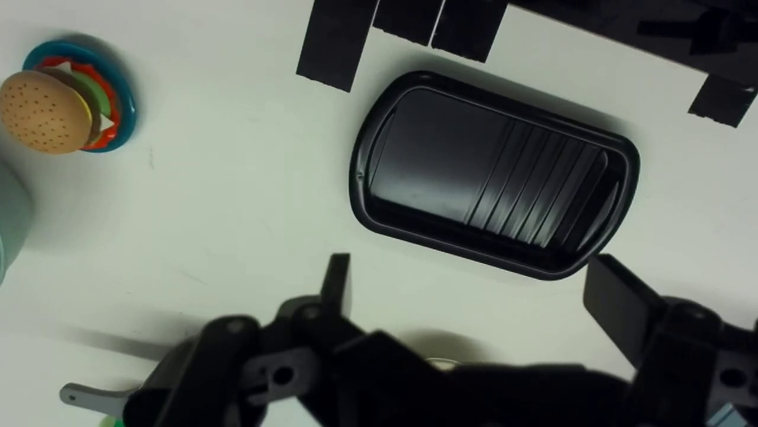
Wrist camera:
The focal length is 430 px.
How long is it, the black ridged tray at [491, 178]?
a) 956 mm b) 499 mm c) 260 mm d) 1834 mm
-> c
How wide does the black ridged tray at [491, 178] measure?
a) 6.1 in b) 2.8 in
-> a
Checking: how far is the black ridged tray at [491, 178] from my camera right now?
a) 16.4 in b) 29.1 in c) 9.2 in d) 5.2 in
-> a
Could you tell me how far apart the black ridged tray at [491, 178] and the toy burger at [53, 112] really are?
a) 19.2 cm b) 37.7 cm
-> b
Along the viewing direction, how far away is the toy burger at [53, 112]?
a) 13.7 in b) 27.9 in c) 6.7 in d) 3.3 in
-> a
